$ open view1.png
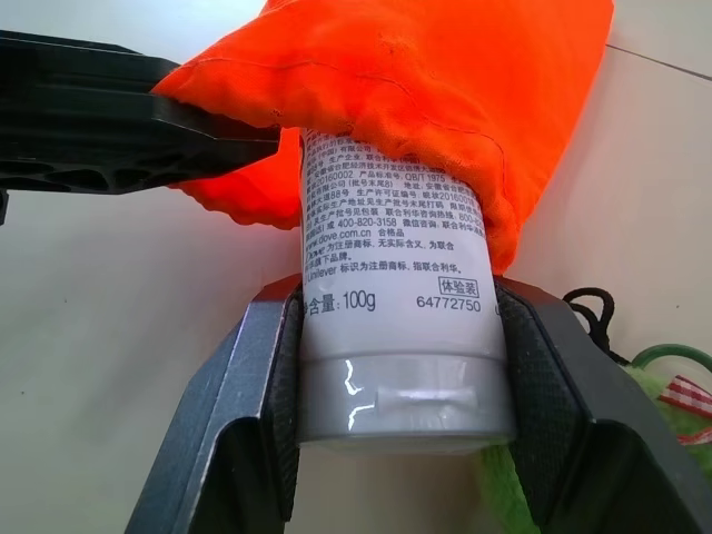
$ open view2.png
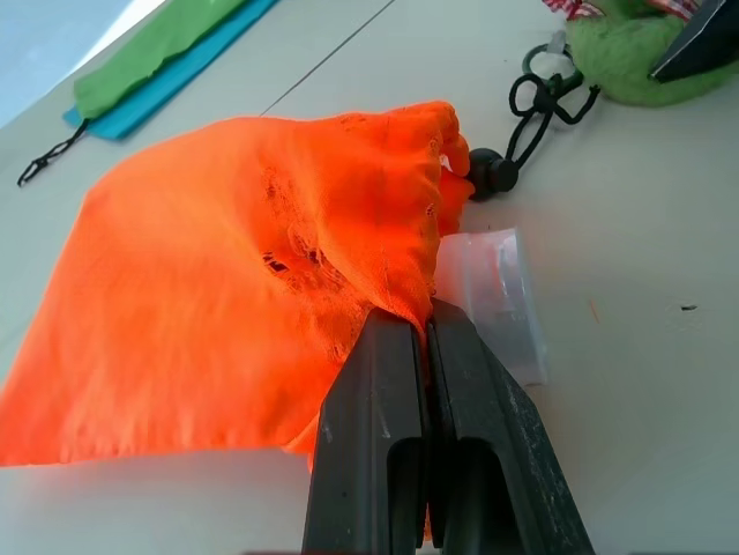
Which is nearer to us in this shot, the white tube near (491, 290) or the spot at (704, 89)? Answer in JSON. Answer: {"value": "white tube near (491, 290)"}
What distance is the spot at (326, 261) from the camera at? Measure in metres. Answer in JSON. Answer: {"value_m": 0.108}
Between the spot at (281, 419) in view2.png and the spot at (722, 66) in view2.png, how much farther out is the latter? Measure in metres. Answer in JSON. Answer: {"value_m": 0.031}
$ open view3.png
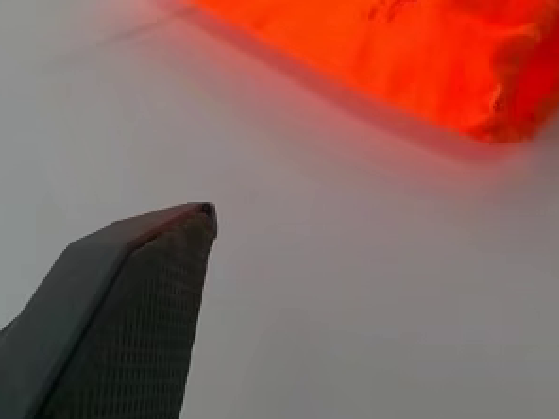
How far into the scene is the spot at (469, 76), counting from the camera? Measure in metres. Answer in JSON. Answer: {"value_m": 0.173}
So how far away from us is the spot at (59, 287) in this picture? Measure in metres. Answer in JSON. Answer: {"value_m": 0.074}
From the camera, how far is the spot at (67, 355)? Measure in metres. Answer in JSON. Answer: {"value_m": 0.067}
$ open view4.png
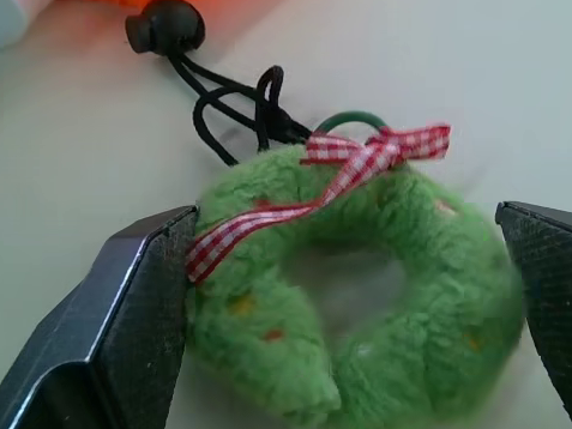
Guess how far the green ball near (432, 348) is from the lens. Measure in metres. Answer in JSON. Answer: {"value_m": 0.084}
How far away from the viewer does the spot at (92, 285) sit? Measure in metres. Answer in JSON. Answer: {"value_m": 0.068}
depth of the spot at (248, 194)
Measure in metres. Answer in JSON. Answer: {"value_m": 0.098}
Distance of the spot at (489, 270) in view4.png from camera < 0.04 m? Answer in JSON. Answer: {"value": false}
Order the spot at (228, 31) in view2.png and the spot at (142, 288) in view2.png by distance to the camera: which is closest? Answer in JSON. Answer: {"value": "spot at (142, 288) in view2.png"}
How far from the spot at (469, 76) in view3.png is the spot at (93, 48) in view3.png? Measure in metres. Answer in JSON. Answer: {"value_m": 0.153}
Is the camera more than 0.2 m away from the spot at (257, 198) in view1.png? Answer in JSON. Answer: {"value": false}
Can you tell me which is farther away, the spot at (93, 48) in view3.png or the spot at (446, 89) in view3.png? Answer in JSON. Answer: {"value": "spot at (93, 48) in view3.png"}
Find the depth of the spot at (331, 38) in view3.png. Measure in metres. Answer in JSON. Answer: {"value_m": 0.205}
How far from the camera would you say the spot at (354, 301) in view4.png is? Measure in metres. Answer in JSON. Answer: {"value_m": 0.113}
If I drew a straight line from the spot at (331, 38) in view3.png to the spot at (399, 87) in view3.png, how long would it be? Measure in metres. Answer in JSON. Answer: {"value_m": 0.030}
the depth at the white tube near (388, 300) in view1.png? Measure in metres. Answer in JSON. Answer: {"value_m": 0.074}
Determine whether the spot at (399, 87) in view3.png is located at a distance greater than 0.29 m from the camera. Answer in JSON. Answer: {"value": false}
